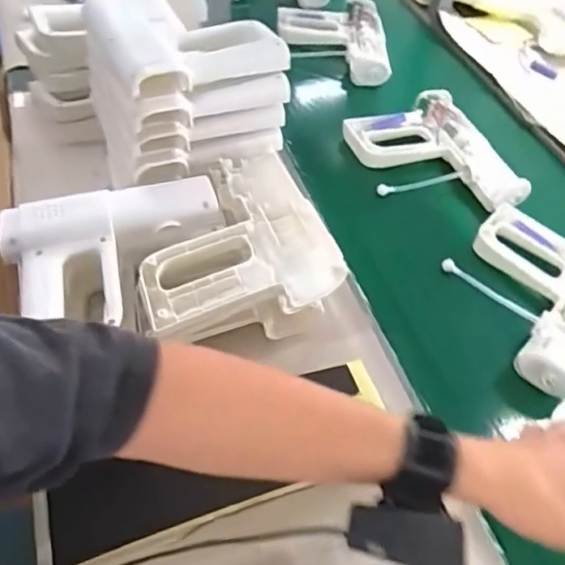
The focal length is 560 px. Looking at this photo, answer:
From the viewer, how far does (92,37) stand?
28.21 inches

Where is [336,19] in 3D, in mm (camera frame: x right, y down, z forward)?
(97, -477, 998)

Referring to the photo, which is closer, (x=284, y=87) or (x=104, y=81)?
(x=284, y=87)

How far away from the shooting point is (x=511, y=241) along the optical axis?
27.17 inches

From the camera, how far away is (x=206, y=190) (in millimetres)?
581

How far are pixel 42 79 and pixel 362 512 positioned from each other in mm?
702

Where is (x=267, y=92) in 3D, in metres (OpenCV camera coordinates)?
(-0.016, -0.212, 0.616)

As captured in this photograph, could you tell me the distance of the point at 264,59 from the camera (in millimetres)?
610

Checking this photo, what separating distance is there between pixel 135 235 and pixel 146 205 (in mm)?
32

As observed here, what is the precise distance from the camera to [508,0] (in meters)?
1.057

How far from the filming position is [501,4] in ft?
3.418

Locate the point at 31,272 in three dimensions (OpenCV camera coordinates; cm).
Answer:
(-23.7, -1.0, 53.4)

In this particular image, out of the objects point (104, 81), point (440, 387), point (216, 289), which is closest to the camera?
point (216, 289)

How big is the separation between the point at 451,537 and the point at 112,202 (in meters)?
0.415

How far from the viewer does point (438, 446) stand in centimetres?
36.4

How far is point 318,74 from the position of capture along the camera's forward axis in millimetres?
942

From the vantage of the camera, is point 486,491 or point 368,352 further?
point 368,352

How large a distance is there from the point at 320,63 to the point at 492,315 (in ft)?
1.752

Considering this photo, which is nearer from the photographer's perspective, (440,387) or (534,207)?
(440,387)

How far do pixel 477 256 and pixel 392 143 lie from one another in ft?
0.725

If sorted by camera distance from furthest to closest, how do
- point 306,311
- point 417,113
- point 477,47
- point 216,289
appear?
point 477,47
point 417,113
point 306,311
point 216,289

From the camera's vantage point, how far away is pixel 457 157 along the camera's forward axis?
2.528 ft

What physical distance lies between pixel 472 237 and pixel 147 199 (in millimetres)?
396
